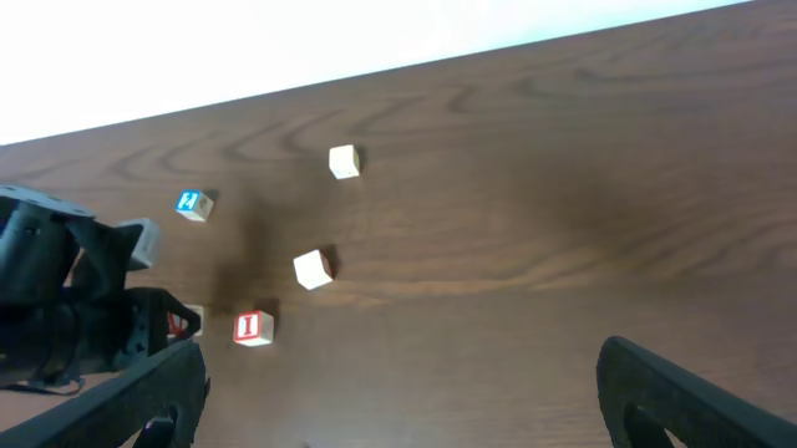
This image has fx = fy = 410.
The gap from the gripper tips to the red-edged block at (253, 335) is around 369 millimetres.
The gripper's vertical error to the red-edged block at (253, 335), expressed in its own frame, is 212 millimetres down.
